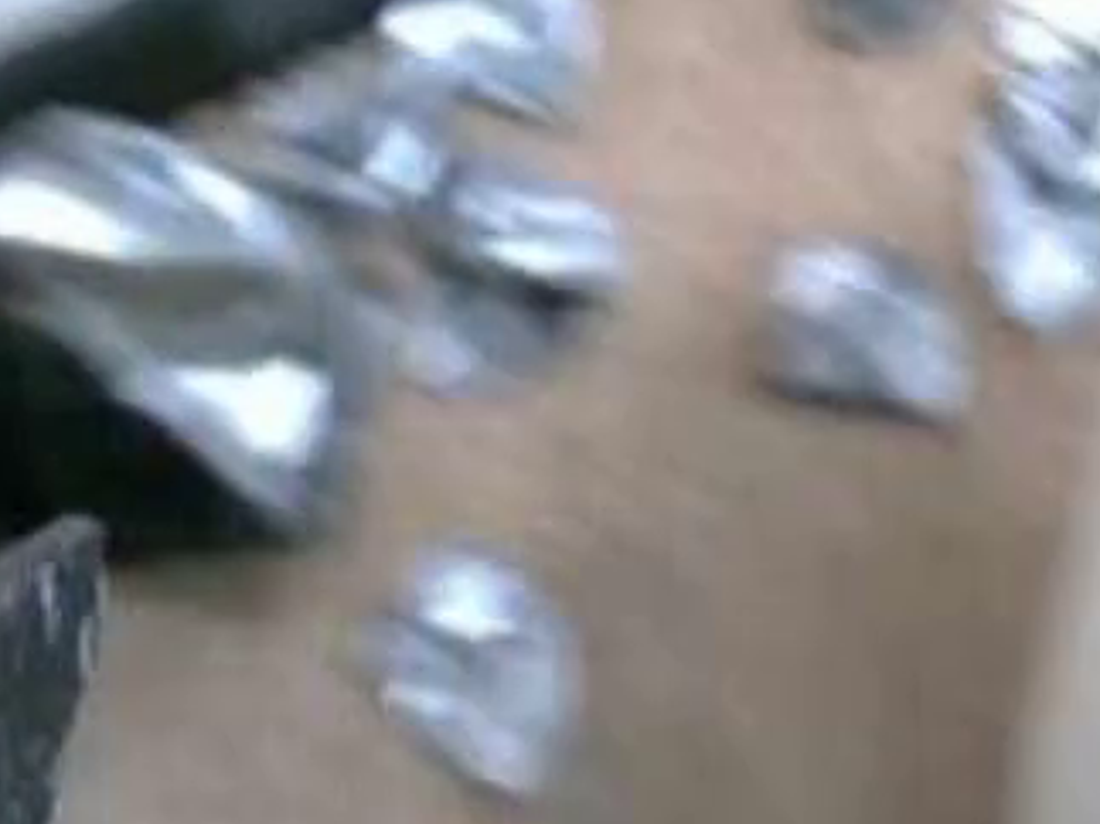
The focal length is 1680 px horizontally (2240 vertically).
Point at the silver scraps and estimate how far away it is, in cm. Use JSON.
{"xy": [481, 662], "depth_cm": 49.1}
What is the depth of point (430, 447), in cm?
51.6
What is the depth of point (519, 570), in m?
0.502
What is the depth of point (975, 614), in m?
0.501
